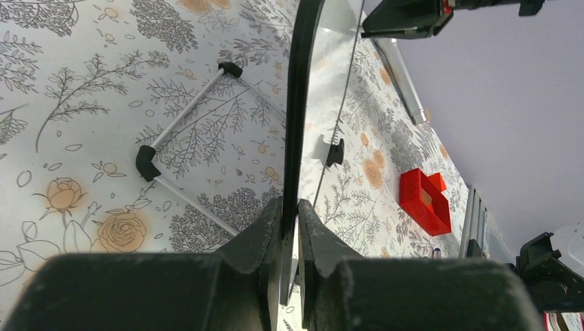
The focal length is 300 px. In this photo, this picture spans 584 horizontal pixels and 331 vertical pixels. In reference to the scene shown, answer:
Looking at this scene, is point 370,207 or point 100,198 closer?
point 100,198

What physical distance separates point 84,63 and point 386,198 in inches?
14.88

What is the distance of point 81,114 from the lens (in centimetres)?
19.4

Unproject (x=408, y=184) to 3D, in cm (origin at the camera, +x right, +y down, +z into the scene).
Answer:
(17.9, 2.5, 46.2)

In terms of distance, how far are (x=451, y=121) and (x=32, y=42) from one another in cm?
76.7

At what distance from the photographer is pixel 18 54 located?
0.598 ft

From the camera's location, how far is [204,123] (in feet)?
0.850

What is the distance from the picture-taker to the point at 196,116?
256 mm

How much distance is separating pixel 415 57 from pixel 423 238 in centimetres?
44.7

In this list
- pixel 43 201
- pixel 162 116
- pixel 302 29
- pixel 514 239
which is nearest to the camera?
pixel 302 29

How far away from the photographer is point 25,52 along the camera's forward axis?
18.5 cm

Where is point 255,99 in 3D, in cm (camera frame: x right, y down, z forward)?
(-4.0, -7.4, 31.6)

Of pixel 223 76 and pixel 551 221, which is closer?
pixel 223 76

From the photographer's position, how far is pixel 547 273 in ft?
1.414

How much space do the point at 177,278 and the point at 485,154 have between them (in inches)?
32.84

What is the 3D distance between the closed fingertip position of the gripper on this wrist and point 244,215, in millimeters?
112

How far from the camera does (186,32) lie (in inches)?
11.20

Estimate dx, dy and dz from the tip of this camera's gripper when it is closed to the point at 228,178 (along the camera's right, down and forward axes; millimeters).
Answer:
(-53, -10, 106)

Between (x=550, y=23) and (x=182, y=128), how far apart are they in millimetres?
705

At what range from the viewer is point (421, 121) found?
0.617m

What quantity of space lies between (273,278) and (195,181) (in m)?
0.166

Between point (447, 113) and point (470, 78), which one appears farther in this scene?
point (447, 113)

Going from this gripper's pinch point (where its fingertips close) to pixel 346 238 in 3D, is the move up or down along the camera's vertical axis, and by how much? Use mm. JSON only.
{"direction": "down", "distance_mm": 60}

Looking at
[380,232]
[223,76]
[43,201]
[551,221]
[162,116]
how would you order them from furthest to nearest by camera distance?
[551,221], [380,232], [223,76], [162,116], [43,201]

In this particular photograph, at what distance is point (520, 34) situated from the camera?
1.921 feet

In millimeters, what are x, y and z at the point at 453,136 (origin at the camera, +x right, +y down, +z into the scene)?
(397, -81, 731)

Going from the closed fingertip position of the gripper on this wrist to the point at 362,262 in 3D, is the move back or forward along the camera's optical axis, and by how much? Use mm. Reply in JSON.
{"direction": "back", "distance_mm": 116}
